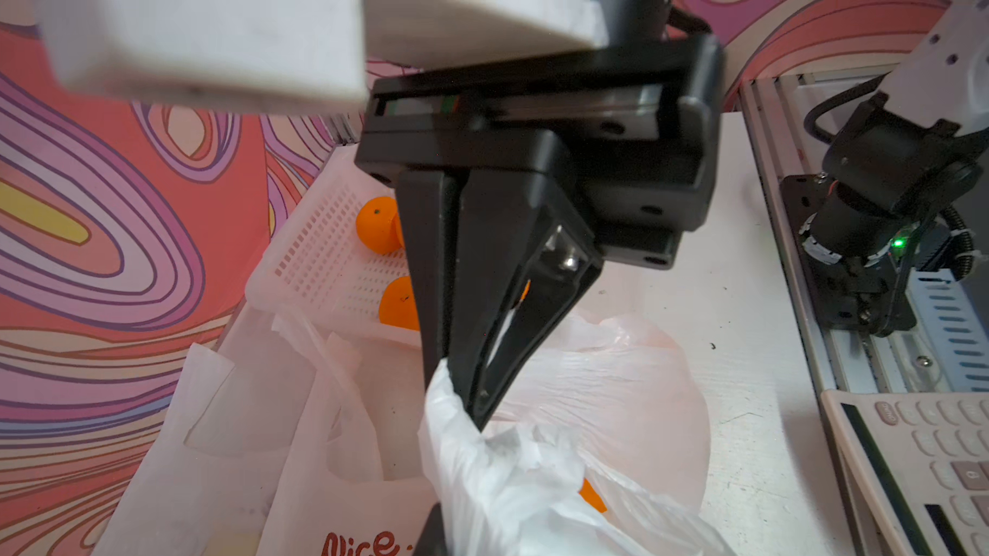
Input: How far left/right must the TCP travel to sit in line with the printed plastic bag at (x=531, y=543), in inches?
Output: right: 0.5 in
